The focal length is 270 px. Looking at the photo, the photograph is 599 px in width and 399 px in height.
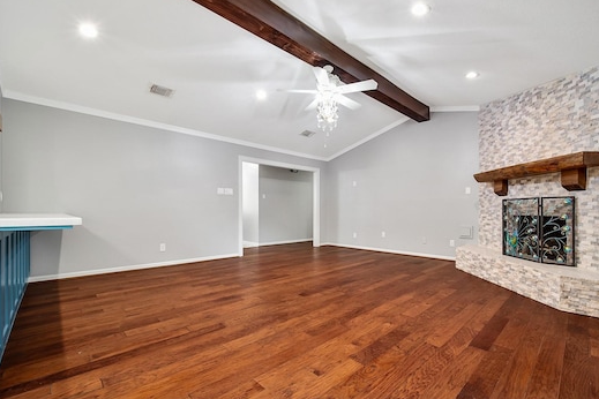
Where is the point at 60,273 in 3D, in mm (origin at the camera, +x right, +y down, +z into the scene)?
(-3217, 1041, 3977)

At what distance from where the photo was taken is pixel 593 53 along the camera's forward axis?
2650 mm

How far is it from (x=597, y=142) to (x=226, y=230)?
564 centimetres

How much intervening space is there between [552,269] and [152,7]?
483 cm

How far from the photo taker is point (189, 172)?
16.9ft

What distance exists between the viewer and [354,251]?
19.8 ft

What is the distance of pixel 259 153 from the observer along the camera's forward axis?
606 centimetres

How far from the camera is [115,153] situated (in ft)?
14.7

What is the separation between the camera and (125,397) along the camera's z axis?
1436mm

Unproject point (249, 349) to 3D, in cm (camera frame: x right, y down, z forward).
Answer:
(-33, 105, 186)

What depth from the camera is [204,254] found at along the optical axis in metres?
5.28

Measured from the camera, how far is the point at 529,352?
1655 millimetres

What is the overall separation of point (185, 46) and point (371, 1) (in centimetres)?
205

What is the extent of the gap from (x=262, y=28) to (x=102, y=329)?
9.87 feet

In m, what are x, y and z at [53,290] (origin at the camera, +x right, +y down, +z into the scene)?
(-2.89, 1.10, 3.46)

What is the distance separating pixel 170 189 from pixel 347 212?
399cm

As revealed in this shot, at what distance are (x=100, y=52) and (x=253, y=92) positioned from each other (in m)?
1.78

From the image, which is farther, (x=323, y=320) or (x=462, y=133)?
(x=462, y=133)

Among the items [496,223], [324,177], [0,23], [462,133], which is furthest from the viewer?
[324,177]

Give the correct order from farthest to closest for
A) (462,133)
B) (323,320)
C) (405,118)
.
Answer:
1. (405,118)
2. (462,133)
3. (323,320)

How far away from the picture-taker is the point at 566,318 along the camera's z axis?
7.13 feet

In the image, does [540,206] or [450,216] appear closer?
[540,206]

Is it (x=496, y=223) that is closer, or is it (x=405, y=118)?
(x=496, y=223)
